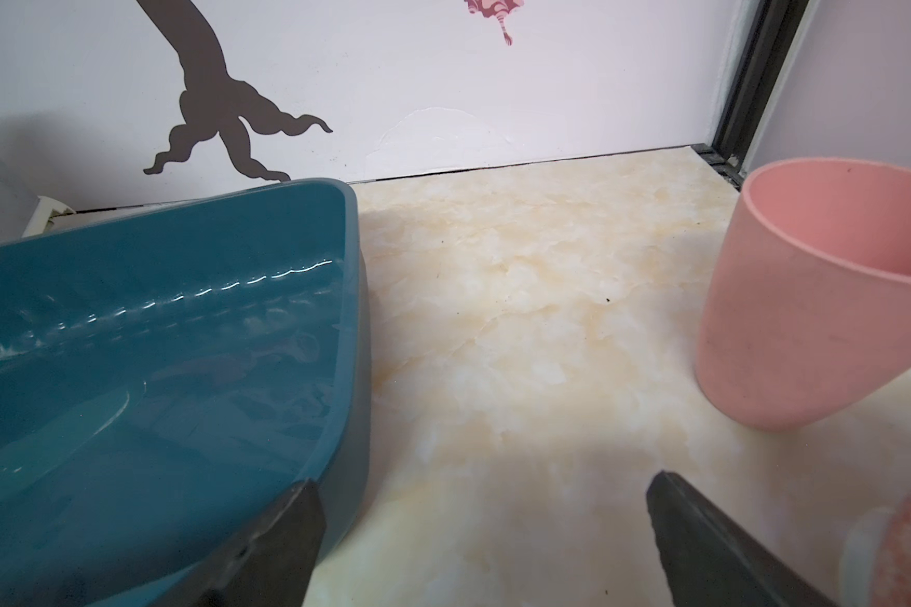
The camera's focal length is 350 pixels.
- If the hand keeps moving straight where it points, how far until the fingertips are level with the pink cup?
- about 1.6 in
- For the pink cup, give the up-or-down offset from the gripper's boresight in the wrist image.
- up 1.8 in
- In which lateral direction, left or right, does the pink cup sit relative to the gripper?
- right
